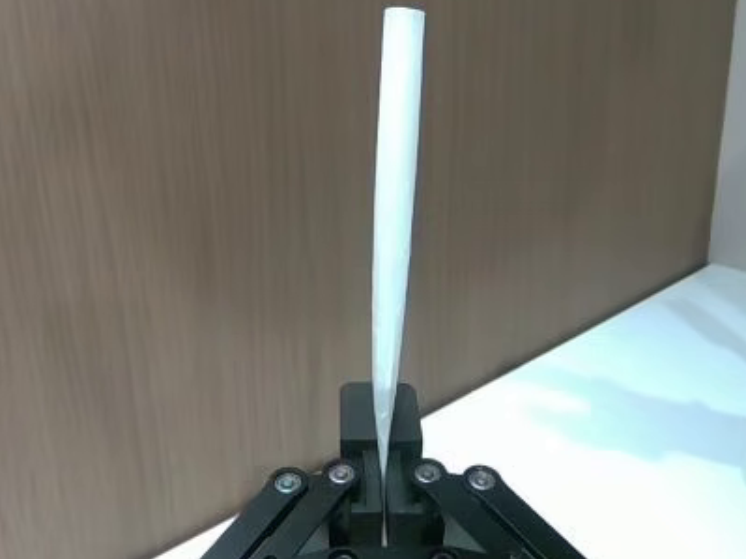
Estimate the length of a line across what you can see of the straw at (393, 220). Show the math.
True size ≈ 10.2 cm
Edge pixels: (379, 496), (404, 8)
Apparent size = √((404 - 379)² + (496 - 8)²) = 489 px
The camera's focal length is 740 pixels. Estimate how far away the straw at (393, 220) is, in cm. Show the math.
Distance from the camera = focal length · true size / apparent size = 740 · 10.2 / 489 = 15.4 cm
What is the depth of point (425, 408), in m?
0.55
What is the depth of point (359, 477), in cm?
15.6
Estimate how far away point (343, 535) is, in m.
0.15
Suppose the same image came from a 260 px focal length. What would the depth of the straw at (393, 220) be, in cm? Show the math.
Distance from the camera = focal length · true size / apparent size = 260 · 10.2 / 489 = 5.4 cm
